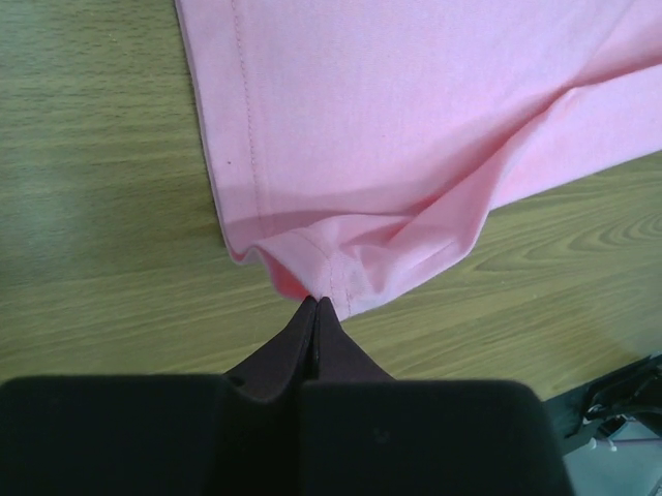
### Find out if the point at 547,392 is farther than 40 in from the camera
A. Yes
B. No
B

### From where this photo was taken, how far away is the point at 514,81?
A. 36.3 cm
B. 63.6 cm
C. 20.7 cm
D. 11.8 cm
C

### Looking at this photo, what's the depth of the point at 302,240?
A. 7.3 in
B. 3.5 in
A

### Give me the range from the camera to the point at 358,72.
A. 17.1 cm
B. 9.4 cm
A

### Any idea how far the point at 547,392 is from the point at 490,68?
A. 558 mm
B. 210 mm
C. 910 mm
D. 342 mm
D

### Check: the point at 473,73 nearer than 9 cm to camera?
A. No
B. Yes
A

